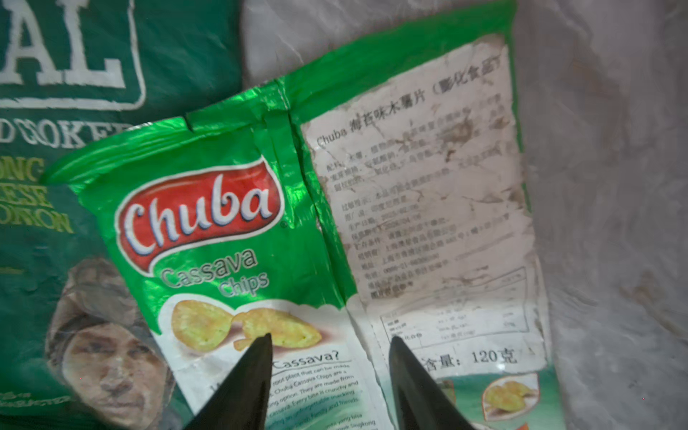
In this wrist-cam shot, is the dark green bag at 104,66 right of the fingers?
No.
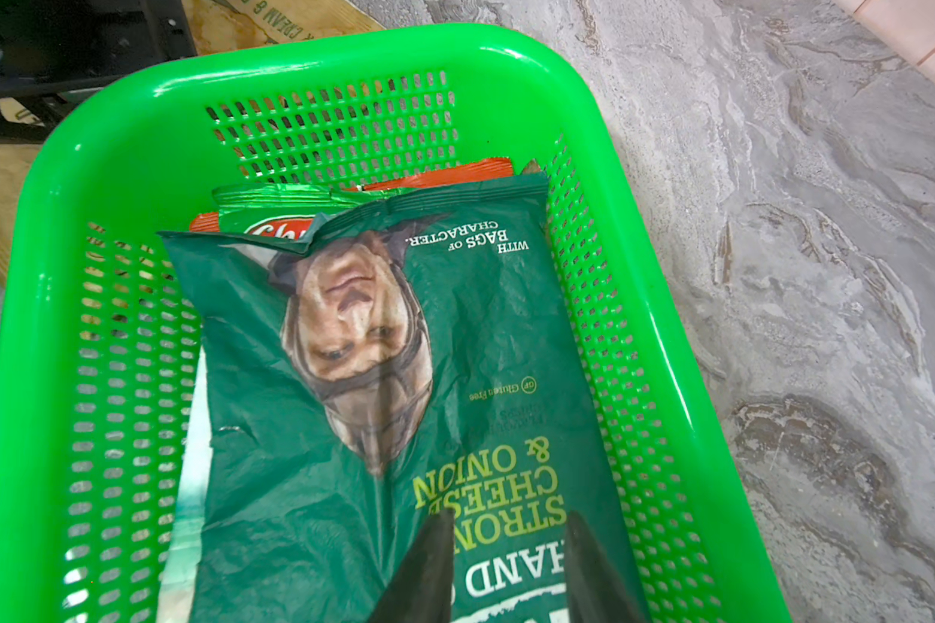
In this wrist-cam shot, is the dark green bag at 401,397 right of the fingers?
No.
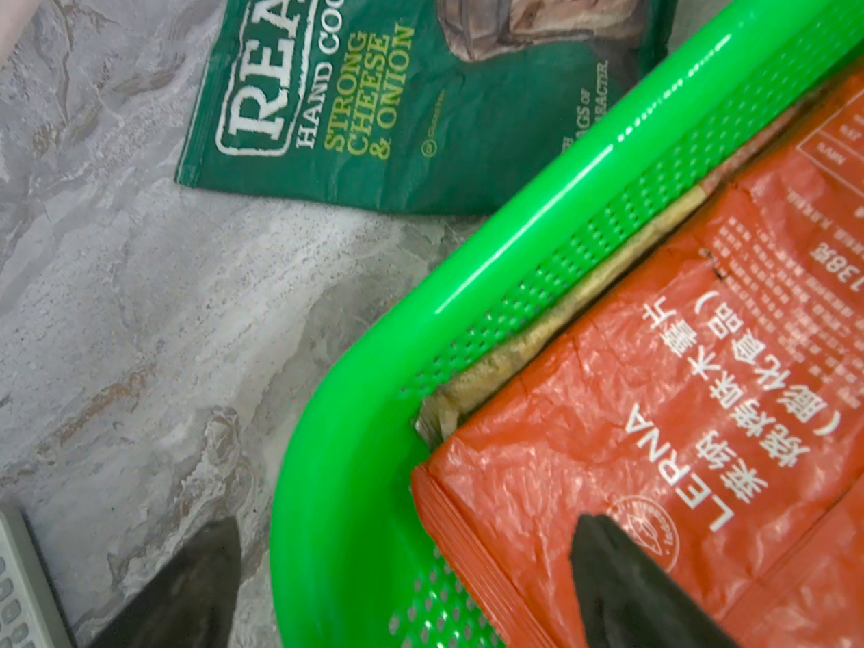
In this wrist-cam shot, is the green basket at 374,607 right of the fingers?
No.
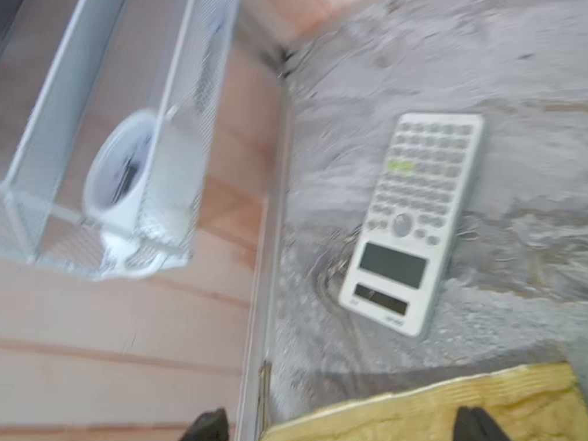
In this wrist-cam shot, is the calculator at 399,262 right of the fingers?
Yes.
